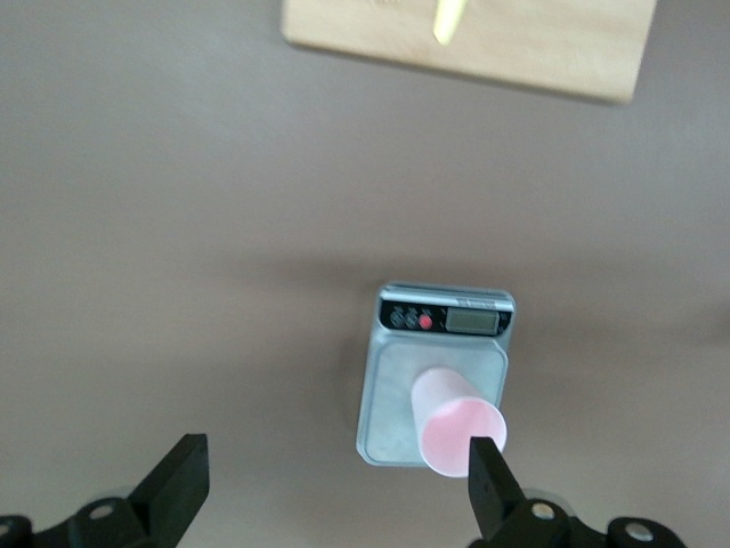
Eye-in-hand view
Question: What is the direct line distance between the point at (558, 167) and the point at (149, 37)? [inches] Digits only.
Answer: 15.5

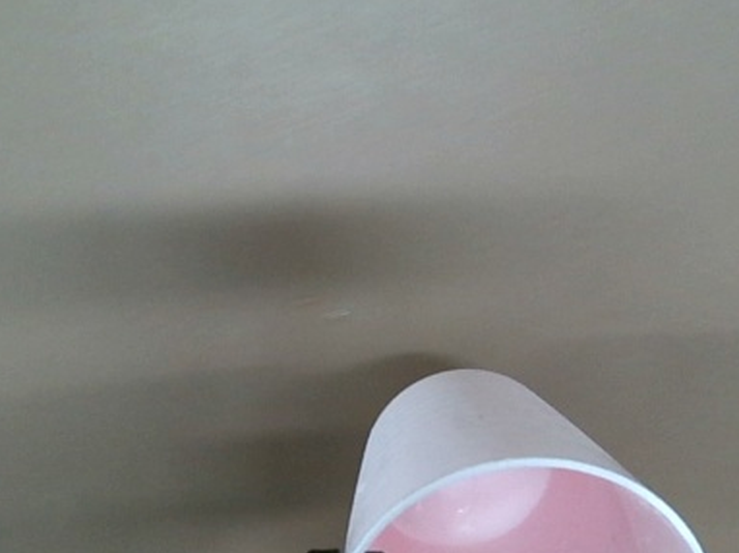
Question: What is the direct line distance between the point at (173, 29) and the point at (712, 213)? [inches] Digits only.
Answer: 7.1

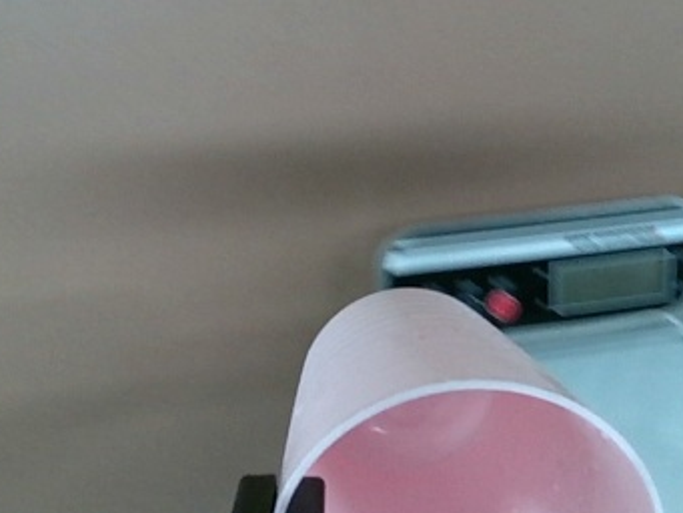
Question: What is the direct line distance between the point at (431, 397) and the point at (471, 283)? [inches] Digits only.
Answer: 3.4

